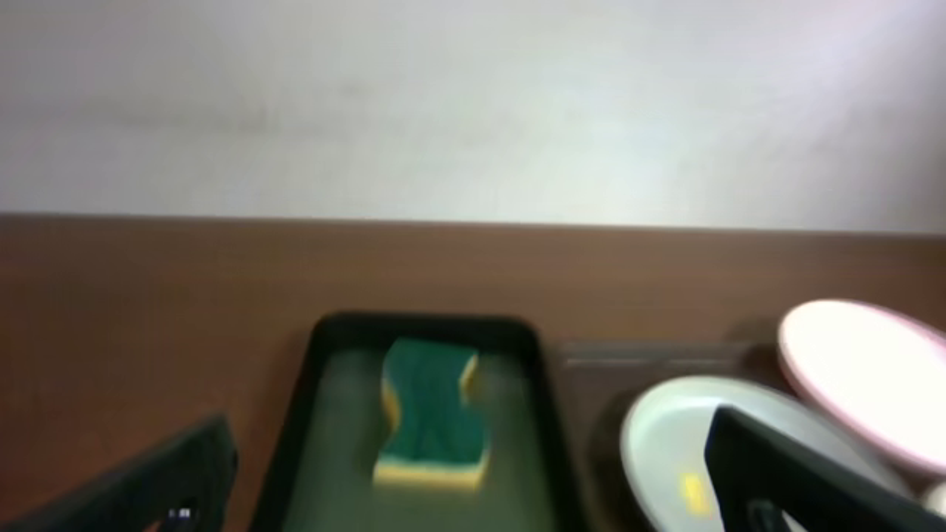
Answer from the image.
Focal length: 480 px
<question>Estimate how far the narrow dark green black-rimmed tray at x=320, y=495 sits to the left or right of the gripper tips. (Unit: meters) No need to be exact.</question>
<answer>0.10 m to the left</answer>
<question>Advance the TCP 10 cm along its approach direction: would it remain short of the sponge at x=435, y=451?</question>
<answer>yes</answer>
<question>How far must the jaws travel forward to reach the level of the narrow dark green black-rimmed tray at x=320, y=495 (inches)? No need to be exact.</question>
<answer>5 in</answer>
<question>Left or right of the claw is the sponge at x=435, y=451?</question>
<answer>left</answer>
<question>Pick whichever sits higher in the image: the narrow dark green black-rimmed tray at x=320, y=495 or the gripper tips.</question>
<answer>the gripper tips</answer>
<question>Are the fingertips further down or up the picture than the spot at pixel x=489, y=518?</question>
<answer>up</answer>
